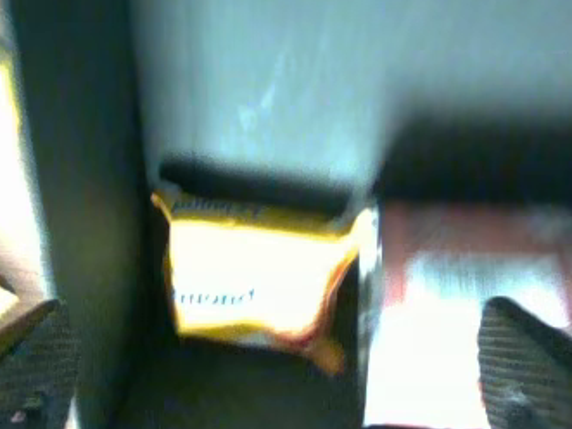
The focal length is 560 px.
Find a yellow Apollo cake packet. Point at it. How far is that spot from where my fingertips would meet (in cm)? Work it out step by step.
Where the fingertips would meet: pixel (268, 343), depth ~ 9.5 cm
Yellow Apollo cake packet: pixel (261, 258), depth ~ 18.9 cm
Forward = object depth - fingertip depth = 18.9 - 9.5 = 9.4 cm
Right of the fingertips ~ -0.2 cm
Down from the fingertips ~ 0.6 cm
Distance = sqrt(forward**2 + right**2 + down**2) = sqrt(9.4**2 + (-0.2)**2 + 0.6**2) = 9.4 cm
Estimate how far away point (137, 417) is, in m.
0.19
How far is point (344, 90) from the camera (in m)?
0.19
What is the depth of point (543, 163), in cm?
19.4
